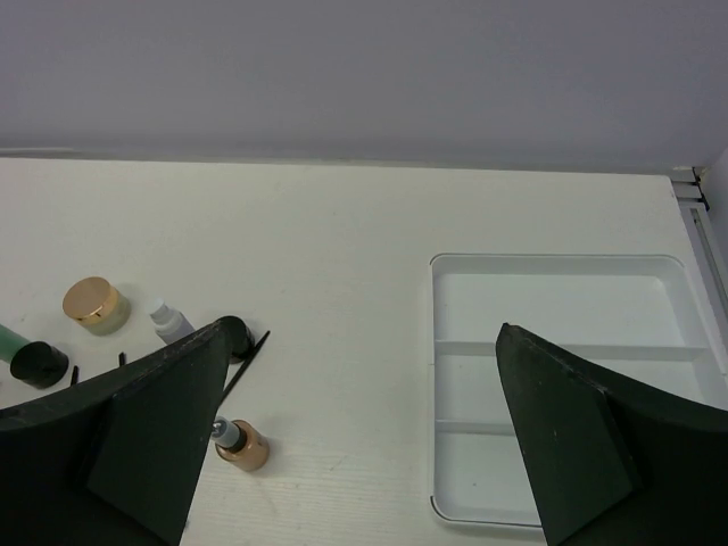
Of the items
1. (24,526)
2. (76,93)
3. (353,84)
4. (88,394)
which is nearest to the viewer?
(24,526)

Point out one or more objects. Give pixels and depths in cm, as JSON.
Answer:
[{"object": "tan bottle", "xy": [241, 447], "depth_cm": 38.8}]

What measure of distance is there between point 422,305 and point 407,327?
0.032 metres

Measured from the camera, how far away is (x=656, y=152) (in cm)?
59.4

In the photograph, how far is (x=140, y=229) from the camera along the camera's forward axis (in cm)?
61.6

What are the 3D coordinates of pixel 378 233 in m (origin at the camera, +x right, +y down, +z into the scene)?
(0.023, -0.048, 0.573)

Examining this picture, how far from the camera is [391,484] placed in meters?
0.411

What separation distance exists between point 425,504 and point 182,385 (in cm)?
35.4

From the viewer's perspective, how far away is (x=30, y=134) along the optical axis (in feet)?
2.401

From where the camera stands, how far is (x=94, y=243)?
610mm

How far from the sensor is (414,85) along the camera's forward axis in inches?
22.03

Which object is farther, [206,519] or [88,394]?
[206,519]

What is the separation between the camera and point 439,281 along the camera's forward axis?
20.38 inches

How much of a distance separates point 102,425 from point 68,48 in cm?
68.1

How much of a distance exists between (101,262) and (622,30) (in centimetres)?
67.8

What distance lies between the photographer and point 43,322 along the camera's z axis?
546mm

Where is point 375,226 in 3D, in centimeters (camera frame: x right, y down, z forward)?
(2.0, -5.7, 58.0)

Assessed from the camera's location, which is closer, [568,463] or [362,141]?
[568,463]
